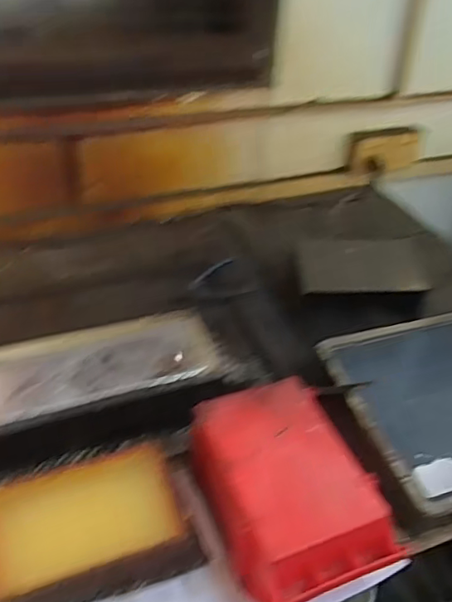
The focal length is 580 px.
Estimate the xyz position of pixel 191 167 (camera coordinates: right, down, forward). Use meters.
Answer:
(-0.073, -0.291, 1.282)

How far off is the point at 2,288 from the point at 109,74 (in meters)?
0.424

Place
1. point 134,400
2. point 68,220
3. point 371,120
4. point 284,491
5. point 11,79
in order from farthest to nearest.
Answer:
point 371,120
point 68,220
point 11,79
point 134,400
point 284,491

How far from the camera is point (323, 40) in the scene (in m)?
1.140

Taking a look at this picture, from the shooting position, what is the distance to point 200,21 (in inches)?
41.64

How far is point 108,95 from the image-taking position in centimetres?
107.5

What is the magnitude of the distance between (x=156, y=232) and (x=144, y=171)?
7.12 inches

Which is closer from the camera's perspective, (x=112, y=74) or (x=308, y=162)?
(x=112, y=74)

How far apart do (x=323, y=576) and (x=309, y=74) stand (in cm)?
97.7

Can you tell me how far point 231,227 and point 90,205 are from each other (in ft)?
0.919

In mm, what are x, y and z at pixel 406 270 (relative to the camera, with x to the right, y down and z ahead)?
(285, -46, 898)

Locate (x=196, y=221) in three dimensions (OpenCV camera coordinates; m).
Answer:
(-0.060, -0.160, 1.188)

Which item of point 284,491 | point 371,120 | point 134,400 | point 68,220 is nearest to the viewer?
point 284,491

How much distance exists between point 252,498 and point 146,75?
32.58 inches

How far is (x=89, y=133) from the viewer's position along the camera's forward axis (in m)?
1.092

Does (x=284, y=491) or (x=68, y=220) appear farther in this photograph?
(x=68, y=220)

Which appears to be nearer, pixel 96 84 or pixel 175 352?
pixel 175 352

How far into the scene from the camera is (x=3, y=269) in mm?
1026

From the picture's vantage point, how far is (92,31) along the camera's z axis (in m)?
1.000

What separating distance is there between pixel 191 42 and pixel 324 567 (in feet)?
3.021

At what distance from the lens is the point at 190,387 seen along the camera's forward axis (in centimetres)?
72.9

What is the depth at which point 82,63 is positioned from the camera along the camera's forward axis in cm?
102.5

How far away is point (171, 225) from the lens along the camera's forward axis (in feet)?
3.850
